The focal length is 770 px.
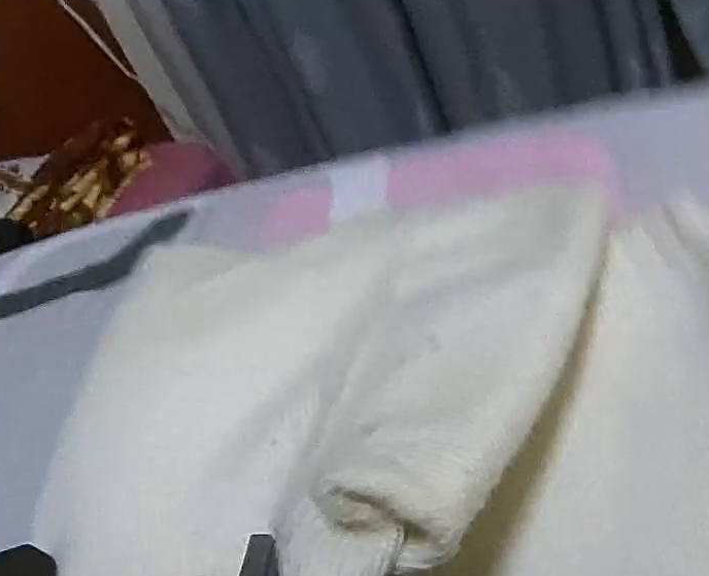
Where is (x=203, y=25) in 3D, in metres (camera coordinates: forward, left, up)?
(1.195, 0.242, 0.436)

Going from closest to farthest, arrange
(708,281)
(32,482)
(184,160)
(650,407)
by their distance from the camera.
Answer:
1. (650,407)
2. (708,281)
3. (32,482)
4. (184,160)

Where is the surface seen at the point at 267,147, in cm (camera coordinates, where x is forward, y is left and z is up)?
(131.8, 14.9, 24.5)

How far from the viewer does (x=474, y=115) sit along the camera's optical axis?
121.1 centimetres

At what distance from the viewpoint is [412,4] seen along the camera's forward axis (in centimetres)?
110.7

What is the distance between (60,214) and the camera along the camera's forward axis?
1.150 m

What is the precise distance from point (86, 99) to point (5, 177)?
0.209 m

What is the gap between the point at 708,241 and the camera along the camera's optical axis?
0.699 feet

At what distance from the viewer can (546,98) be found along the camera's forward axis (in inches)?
47.29

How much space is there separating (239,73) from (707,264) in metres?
1.132

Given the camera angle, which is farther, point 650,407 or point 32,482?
point 32,482

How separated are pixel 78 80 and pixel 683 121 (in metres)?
1.236

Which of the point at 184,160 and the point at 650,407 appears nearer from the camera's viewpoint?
the point at 650,407

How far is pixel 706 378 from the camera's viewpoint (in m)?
0.175

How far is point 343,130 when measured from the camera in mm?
1237

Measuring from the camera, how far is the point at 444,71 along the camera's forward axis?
116.8cm

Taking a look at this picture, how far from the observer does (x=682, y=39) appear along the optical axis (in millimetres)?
1039

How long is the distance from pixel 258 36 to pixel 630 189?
3.320 feet

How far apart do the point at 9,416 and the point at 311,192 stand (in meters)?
0.182

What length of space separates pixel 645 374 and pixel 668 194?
0.392 feet

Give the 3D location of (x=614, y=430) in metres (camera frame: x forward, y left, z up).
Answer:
(0.171, -0.061, -0.032)

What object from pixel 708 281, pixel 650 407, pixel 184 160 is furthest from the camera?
pixel 184 160
